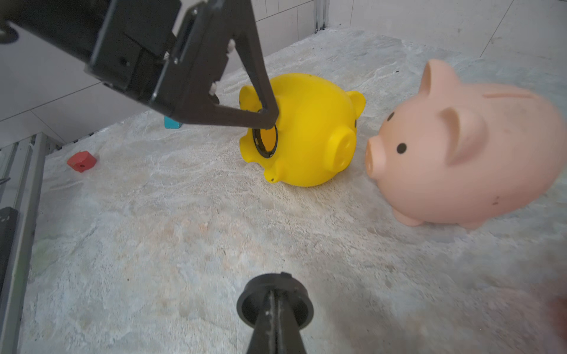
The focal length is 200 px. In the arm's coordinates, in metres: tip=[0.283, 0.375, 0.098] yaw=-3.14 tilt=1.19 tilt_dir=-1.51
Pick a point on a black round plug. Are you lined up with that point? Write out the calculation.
Black round plug: at (248, 301)
Spot straight below the gripper: (289, 331)
Error right in the image: about -0.013 m
Error up in the image: about 0.000 m
Image right, in the arm's axes = (cos(yaw), sin(yaw)) = (cos(-3.14), sin(-3.14)) = (-1.000, -0.002)
Image up, in the arm's axes = (-sin(yaw), cos(yaw)) = (0.002, -1.000)
Move = error right * image right + error up * image up = -0.013 * (-1.000, -0.002) + 0.000 * (0.002, -1.000) = (0.013, 0.000) m
Goal = tip + move = (0.283, 0.375) + (0.013, 0.000) = (0.296, 0.375) m
Length of the move = sqrt(0.013^2 + 0.000^2) = 0.013 m
Lined up (within 0.02 m)? 0.013 < 0.02, so yes
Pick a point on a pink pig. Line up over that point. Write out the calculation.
Pink pig: at (460, 159)
Spot straight below the gripper: (289, 331)
Error right in the image: about 0.117 m
Error up in the image: about 0.071 m
Image right, in the arm's axes = (cos(yaw), sin(yaw)) = (cos(-3.14), sin(-3.14)) = (-1.000, -0.002)
Image up, in the arm's axes = (-sin(yaw), cos(yaw)) = (0.002, -1.000)
Move = error right * image right + error up * image up = 0.117 * (-1.000, -0.002) + 0.071 * (0.002, -1.000) = (-0.117, -0.071) m
Goal = tip + move = (0.283, 0.375) + (-0.117, -0.071) = (0.166, 0.304) m
Length of the move = sqrt((-0.117)^2 + (-0.071)^2) = 0.137 m
Already lined up (within 0.02 m)? 0.137 >= 0.02, so no
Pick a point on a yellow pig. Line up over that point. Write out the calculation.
Yellow pig: at (310, 131)
Spot straight below the gripper: (289, 331)
Error right in the image: about 0.029 m
Error up in the image: about 0.121 m
Image right, in the arm's axes = (cos(yaw), sin(yaw)) = (cos(-3.14), sin(-3.14)) = (-1.000, -0.002)
Image up, in the arm's axes = (-sin(yaw), cos(yaw)) = (0.002, -1.000)
Move = error right * image right + error up * image up = 0.029 * (-1.000, -0.002) + 0.121 * (0.002, -1.000) = (-0.029, -0.121) m
Goal = tip + move = (0.283, 0.375) + (-0.029, -0.121) = (0.254, 0.254) m
Length of the move = sqrt((-0.029)^2 + (-0.121)^2) = 0.124 m
Already lined up (within 0.02 m)? 0.124 >= 0.02, so no
